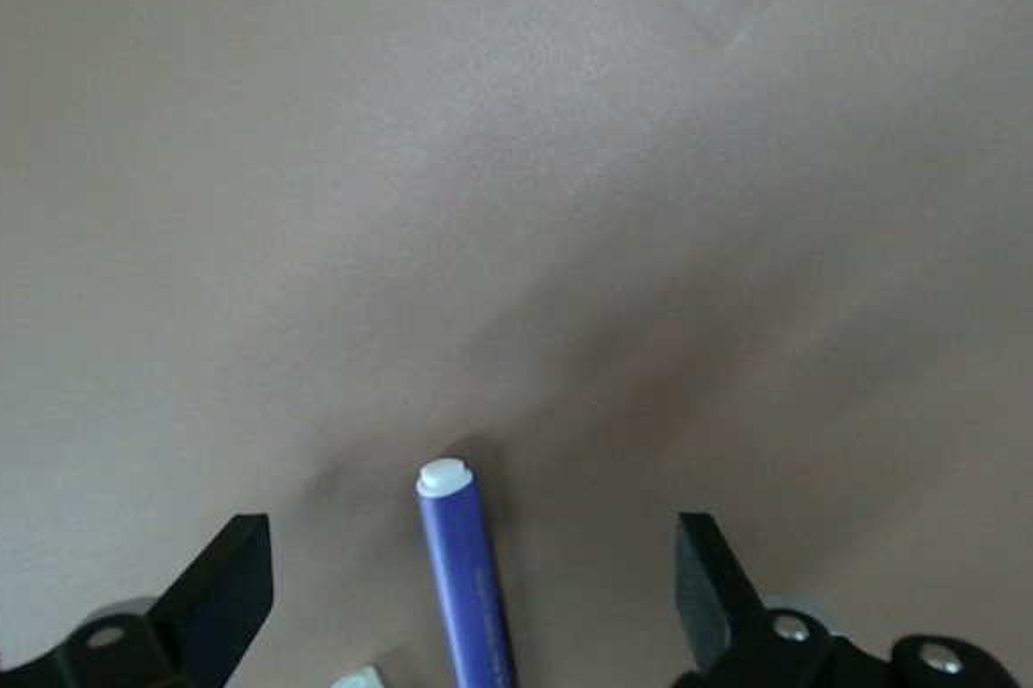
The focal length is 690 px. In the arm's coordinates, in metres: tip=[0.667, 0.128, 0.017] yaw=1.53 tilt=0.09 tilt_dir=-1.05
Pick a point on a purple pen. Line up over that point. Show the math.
Purple pen: pixel (465, 578)
Where the gripper would land: (477, 518)
Offset right in the image ≈ -0.003 m
Offset up in the image ≈ -0.016 m
Image right, in the arm's axes = (cos(yaw), sin(yaw)) = (cos(1.53), sin(1.53)) = (0.041, 0.999)
Image up, in the arm's axes = (-sin(yaw), cos(yaw)) = (-0.999, 0.041)
Move = offset right × image right + offset up × image up = -0.003 × (0.041, 0.999) + (-0.016) × (-0.999, 0.041) = (0.016, -0.004) m
Target = tip + move = (0.667, 0.128) + (0.016, -0.004) = (0.683, 0.124) m
Length of the move = √(0.016² + (-0.004)²) = 0.016 m
Already lined up (within 0.02 m)? 0.016 < 0.02, so yes
